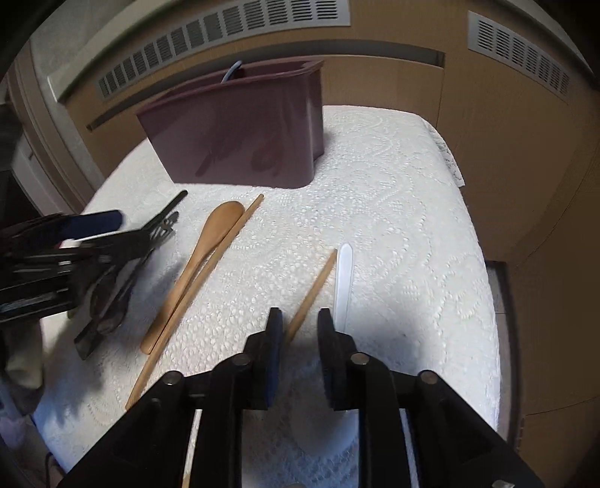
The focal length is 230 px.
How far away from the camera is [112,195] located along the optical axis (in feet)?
0.88

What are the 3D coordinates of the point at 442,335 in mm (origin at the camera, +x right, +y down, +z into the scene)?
(86, 48, 113)

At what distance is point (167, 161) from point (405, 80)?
1.194ft

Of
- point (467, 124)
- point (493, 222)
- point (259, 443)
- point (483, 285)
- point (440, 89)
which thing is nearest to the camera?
point (259, 443)

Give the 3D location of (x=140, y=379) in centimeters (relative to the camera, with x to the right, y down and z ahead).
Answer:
(-10.8, 8.5, 11.3)

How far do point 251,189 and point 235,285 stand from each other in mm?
101

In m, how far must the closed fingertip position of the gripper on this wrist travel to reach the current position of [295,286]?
0.02

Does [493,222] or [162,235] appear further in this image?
[493,222]

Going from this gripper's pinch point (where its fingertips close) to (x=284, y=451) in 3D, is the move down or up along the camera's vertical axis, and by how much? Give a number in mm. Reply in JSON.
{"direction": "down", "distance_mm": 66}

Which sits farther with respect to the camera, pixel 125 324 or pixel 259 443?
pixel 125 324

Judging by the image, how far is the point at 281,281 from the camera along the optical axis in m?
0.15

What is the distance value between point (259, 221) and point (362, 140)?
0.16 meters

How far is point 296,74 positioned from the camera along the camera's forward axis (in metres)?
0.12

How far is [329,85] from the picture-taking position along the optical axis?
0.30 m

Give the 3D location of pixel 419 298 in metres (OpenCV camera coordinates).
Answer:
(0.076, 0.027, 0.129)

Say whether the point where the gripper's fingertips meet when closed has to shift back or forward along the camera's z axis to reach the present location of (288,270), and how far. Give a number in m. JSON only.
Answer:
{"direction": "forward", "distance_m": 0.024}

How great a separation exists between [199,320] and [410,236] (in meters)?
0.16

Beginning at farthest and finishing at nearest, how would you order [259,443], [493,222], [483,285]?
[493,222] > [483,285] > [259,443]

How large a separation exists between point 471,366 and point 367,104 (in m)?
0.39

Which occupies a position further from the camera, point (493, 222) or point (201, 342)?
point (493, 222)

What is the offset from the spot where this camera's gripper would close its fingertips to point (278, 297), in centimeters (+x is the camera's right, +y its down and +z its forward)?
(-1.4, -1.0, 1.4)

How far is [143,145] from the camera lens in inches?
14.31

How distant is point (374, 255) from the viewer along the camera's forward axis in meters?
0.15

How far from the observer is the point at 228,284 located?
153mm

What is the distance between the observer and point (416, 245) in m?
0.15

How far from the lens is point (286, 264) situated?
156mm

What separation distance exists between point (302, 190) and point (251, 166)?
0.165 feet
